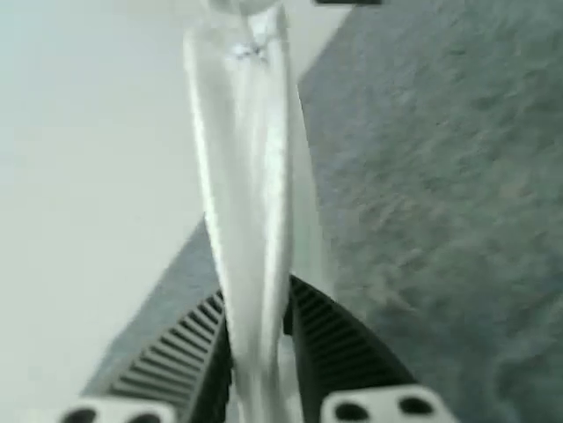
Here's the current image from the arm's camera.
**Need depth of the spot at column 414, row 123 from the camera.**
The depth is 30 centimeters.

**is the spot at column 130, row 24 behind the spot at column 66, row 269 depth-wise
Yes or no?**
No

**Looking at this photo, what's the depth of the spot at column 151, row 70?**
50 centimeters or so.

**Which is nearer to the camera, would you say: the spot at column 88, row 88 or the spot at column 397, row 247?**
The spot at column 397, row 247 is closest.

**Roughly how far is the spot at column 397, row 247 from the spot at column 66, row 269 in the actual scene?**
That's roughly 48 centimeters.

**Can you tell how far the spot at column 525, row 207 is from the camera?**
Maybe 21 centimeters.

**how far between the spot at column 130, row 24 and the spot at column 525, row 207**
Around 46 centimeters.

